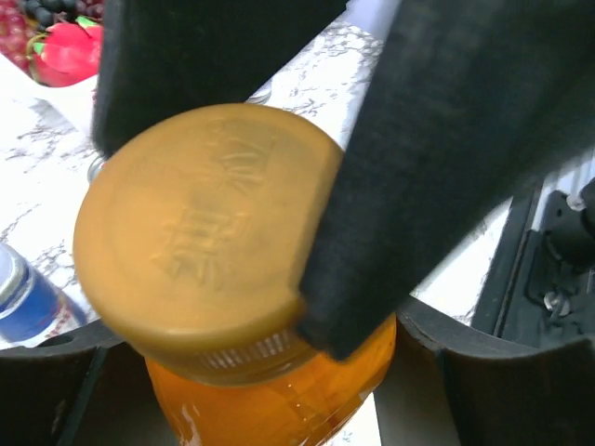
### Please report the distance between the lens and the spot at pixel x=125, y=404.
74 mm

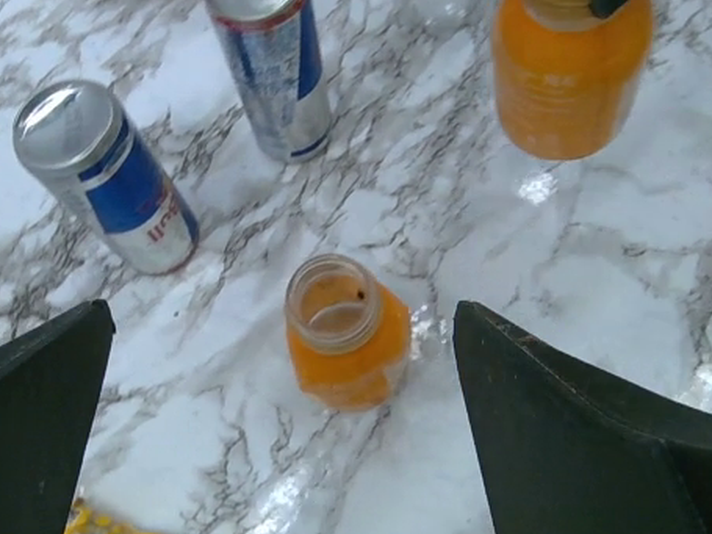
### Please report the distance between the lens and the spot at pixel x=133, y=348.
363 mm

